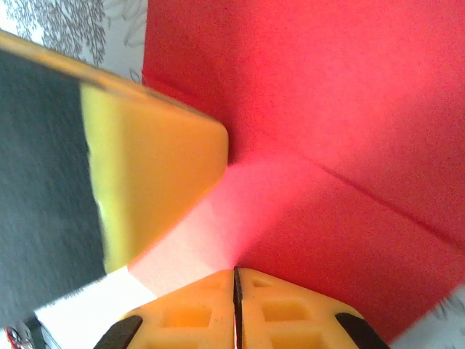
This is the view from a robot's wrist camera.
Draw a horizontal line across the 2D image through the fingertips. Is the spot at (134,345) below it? yes
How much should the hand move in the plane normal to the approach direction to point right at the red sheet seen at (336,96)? right: 2.0 centimeters, then up: 6.1 centimeters
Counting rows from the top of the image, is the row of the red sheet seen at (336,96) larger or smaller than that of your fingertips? smaller
